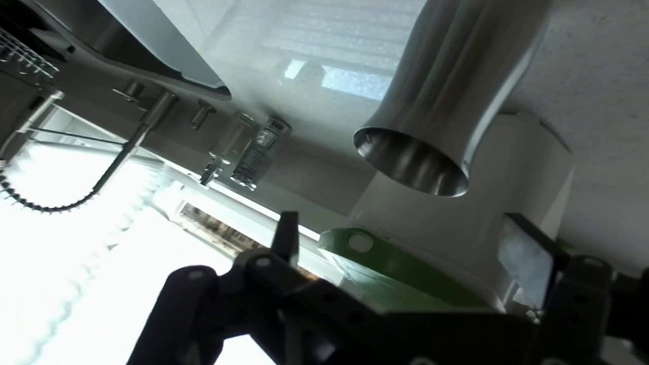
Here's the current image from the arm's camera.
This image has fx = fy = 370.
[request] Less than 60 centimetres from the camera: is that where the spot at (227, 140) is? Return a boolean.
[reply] false
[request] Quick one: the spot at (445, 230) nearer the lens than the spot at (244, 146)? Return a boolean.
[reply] true
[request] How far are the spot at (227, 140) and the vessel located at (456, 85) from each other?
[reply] 72.4 centimetres
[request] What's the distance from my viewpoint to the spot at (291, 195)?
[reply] 89.5 centimetres
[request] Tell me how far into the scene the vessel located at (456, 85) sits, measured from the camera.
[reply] 25.2 centimetres
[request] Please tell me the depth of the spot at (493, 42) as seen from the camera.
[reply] 25.6 centimetres
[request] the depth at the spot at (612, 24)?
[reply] 26.1 centimetres
